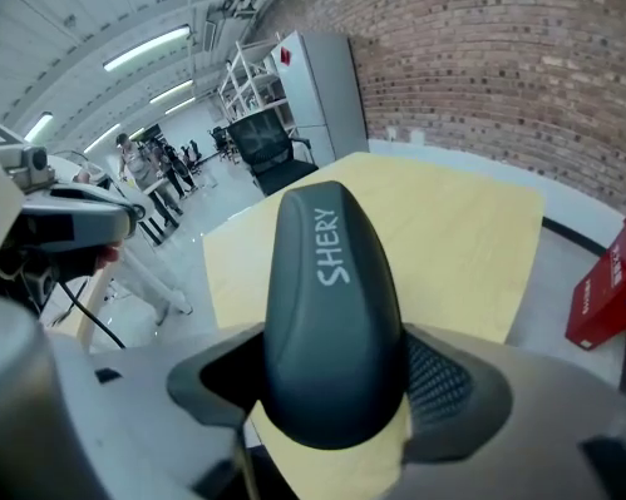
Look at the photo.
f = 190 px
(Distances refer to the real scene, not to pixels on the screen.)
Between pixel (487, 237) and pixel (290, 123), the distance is 370.5 centimeters.
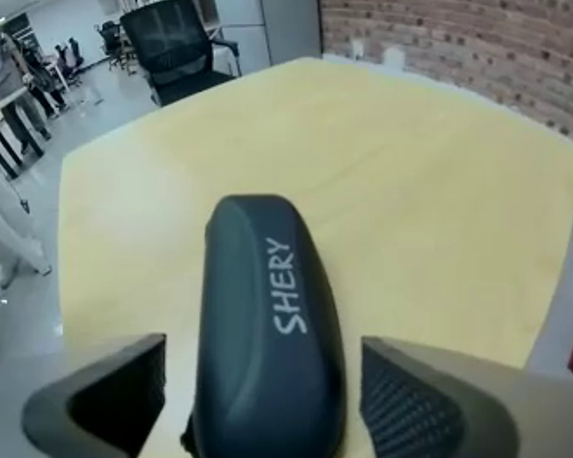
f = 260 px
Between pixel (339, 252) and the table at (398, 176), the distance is 10.9 centimeters.
